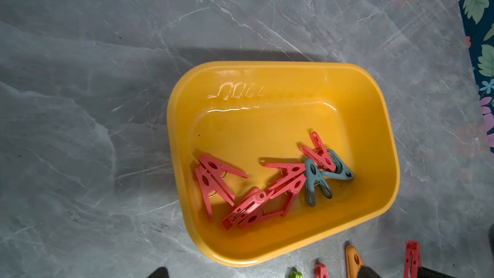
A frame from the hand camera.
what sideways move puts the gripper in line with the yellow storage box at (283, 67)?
Right by 16 mm.

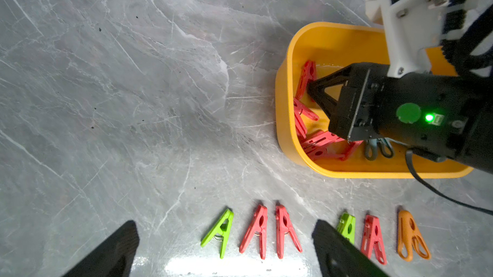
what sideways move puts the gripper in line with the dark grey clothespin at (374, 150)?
Right by 197 mm.

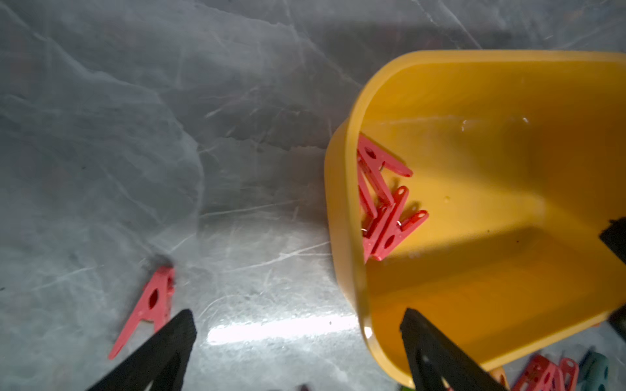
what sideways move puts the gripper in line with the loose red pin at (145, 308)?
Left by 94 mm.

